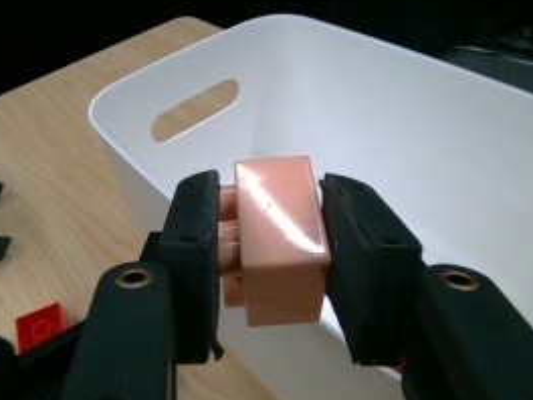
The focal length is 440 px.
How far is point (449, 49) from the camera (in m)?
1.85
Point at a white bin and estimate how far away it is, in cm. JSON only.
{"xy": [453, 144], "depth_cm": 27.9}
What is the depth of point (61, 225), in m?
0.40
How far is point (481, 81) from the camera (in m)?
0.25
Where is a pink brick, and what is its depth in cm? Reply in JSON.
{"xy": [273, 237], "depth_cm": 9.7}
